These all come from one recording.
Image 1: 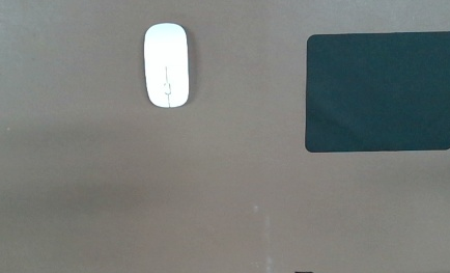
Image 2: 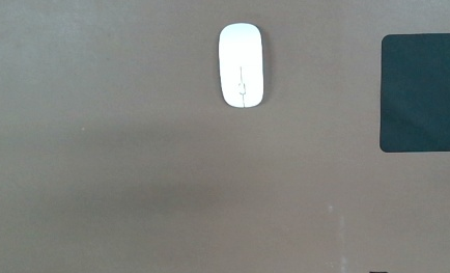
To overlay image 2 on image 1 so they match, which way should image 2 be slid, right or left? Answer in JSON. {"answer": "left"}
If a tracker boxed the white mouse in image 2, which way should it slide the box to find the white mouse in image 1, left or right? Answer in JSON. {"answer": "left"}
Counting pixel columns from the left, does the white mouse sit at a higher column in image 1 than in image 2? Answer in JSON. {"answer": "no"}
